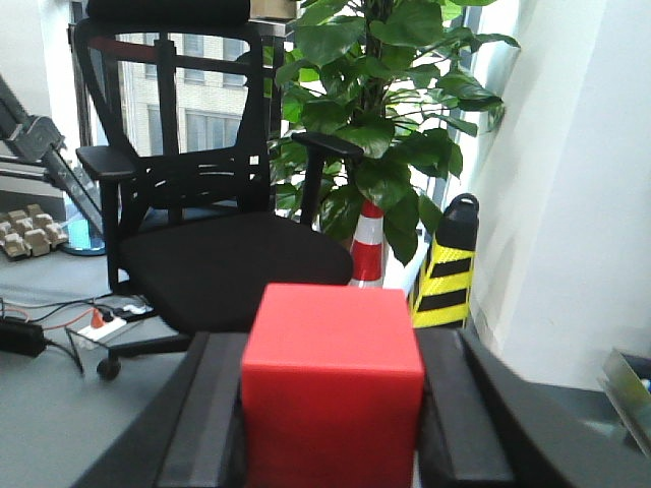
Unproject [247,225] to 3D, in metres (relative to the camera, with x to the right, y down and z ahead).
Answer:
(-0.227, -0.006, 1.475)

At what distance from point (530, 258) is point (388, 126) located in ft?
1.847

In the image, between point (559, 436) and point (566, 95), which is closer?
point (559, 436)

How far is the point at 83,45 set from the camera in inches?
47.26

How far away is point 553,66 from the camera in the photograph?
132.3 cm

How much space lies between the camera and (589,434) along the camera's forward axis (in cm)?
7.1

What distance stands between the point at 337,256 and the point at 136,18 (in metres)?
0.787

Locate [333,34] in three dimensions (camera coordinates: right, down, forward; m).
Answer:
(0.022, -0.538, 1.404)

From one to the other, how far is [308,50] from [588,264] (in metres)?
0.927

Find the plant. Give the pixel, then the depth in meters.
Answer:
[381,133], 1.503 meters

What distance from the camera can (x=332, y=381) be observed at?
0.081 m

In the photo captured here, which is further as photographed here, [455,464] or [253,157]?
[253,157]

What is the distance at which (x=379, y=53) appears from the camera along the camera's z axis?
157.4 centimetres

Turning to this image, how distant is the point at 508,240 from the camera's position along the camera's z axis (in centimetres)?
148.7

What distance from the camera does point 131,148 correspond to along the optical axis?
131.1cm

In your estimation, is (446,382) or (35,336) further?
(35,336)

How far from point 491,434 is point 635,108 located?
1.313 meters

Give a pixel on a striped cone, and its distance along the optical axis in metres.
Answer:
[448,276], 1.406 metres

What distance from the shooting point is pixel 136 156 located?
131.8cm

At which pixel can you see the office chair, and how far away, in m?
(219, 259), 1.262 m

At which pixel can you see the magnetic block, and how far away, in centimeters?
[331, 377], 8.1 centimeters
